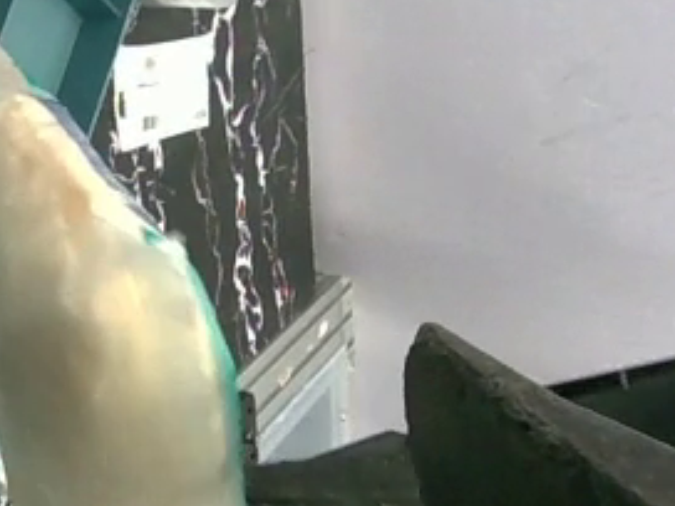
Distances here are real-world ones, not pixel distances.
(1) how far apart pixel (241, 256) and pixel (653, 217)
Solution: Around 306 mm.
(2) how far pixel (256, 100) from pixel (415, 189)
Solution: I get 180 mm.
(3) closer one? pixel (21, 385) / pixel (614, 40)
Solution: The closer one is pixel (21, 385).
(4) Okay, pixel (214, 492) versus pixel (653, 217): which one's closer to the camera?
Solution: I'd say pixel (214, 492).
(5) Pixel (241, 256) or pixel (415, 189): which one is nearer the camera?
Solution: Pixel (241, 256), I think.
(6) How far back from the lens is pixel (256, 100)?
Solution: Maybe 704 mm.
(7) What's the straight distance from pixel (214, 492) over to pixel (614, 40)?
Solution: Straight line: 646 mm.
